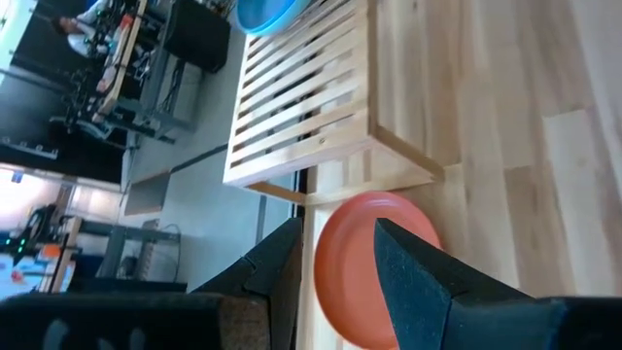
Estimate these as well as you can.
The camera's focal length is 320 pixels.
Need depth of the round orange-red plate located at 351,297 from the camera. (Unit: inches) Tell me briefly.
17.3 in from the camera.
Identify whether the round orange-red plate located at 351,297 is left or right of the gripper in the image. Tell me briefly.
Right, I think.
